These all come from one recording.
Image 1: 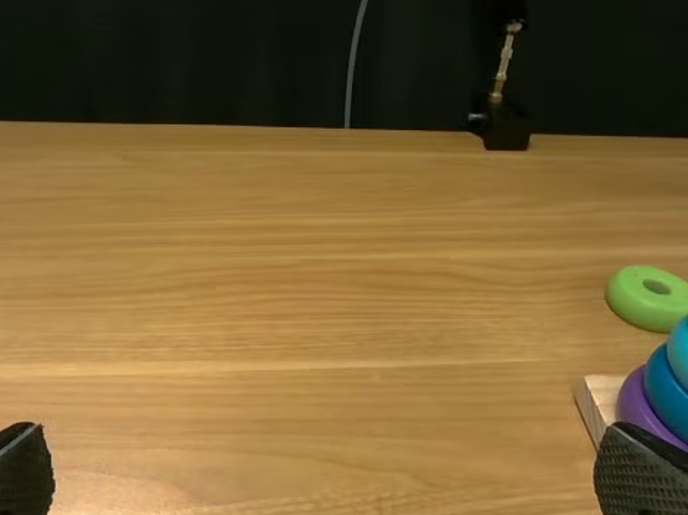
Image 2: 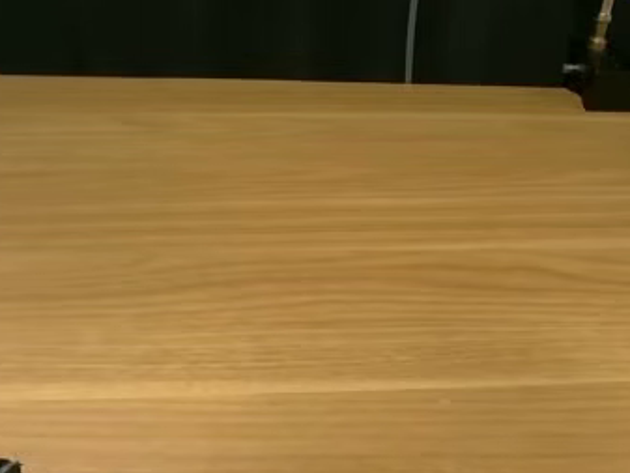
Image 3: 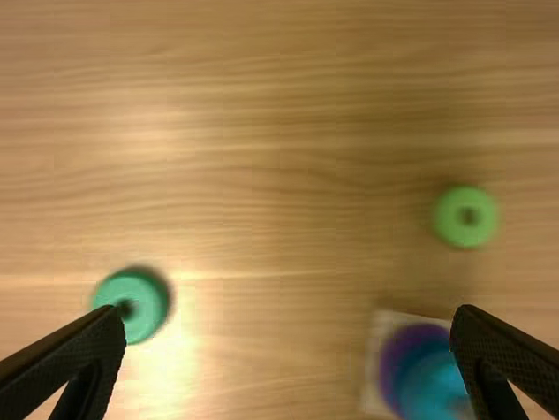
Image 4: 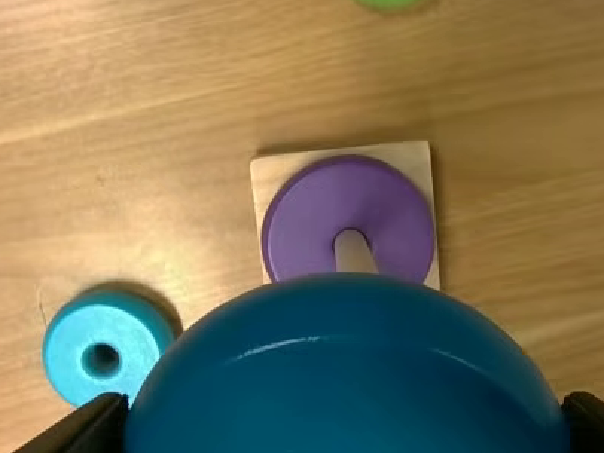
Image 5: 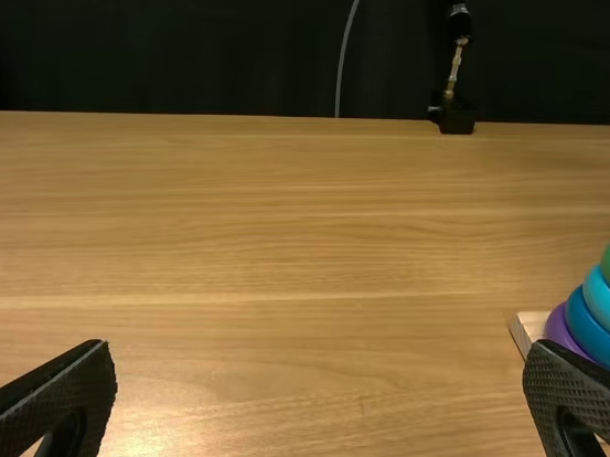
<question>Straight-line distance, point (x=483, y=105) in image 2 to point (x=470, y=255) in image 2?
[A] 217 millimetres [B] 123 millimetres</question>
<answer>A</answer>
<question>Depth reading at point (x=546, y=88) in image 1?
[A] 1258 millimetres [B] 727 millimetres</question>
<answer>B</answer>
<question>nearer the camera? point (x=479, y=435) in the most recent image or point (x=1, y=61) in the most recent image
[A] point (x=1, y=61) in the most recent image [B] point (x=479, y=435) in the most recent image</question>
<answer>B</answer>
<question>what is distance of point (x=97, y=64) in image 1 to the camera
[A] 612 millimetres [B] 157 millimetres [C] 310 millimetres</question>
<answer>A</answer>
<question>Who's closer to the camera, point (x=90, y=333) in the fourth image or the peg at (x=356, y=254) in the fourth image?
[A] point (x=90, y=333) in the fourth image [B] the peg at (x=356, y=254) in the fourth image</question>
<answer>B</answer>
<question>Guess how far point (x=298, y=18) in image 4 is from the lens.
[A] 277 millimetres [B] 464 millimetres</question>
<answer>A</answer>
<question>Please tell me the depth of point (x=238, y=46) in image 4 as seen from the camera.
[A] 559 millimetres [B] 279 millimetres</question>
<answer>B</answer>
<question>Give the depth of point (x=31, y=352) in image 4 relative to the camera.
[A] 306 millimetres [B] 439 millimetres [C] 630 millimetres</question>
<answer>A</answer>
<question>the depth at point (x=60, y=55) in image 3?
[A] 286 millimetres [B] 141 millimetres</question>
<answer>A</answer>
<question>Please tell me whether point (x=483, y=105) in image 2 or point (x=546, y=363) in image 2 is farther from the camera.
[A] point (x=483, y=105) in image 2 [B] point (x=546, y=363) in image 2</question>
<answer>A</answer>
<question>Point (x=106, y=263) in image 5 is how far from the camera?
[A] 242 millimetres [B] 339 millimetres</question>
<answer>B</answer>
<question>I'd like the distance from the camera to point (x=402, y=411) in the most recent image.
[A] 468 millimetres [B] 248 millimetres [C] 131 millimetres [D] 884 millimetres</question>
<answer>B</answer>
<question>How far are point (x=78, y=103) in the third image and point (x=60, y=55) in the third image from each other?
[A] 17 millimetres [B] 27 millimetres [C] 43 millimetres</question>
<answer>C</answer>
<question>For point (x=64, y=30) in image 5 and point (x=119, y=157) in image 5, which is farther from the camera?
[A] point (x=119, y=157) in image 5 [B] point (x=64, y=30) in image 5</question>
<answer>B</answer>
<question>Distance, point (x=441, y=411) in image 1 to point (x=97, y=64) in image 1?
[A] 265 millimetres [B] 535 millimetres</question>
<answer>B</answer>
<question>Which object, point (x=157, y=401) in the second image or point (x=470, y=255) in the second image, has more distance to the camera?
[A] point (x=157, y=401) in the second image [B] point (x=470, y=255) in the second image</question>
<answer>B</answer>
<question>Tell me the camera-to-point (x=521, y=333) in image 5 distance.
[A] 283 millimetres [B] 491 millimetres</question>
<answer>A</answer>
